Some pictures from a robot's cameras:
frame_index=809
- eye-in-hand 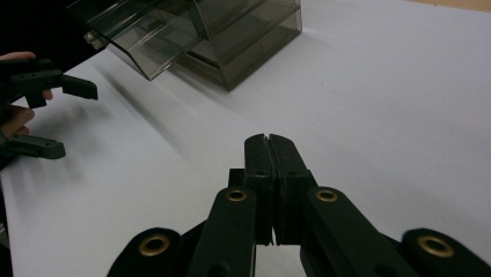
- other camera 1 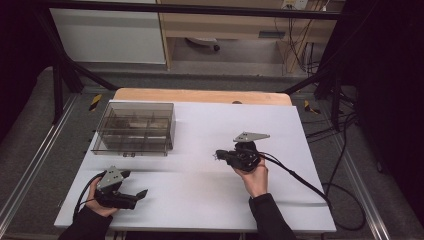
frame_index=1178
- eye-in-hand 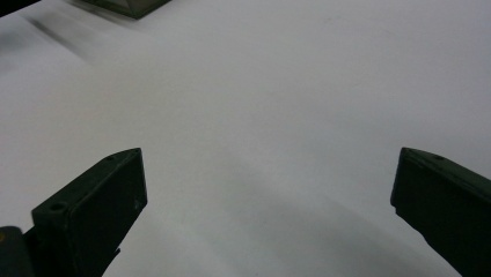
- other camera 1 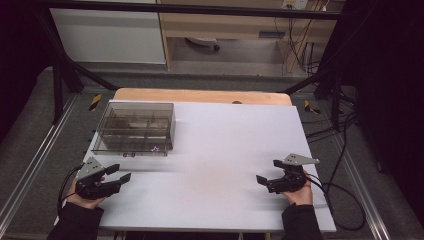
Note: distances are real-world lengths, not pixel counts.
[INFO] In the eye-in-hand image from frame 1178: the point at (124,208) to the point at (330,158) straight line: 11 cm
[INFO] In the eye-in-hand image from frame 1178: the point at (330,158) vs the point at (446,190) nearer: The point at (446,190)
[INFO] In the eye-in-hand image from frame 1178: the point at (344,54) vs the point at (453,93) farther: The point at (344,54)
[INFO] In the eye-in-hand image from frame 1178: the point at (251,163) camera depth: 16 cm
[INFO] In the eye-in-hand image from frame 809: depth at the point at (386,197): 18 cm
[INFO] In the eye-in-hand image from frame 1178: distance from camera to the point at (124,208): 8 cm
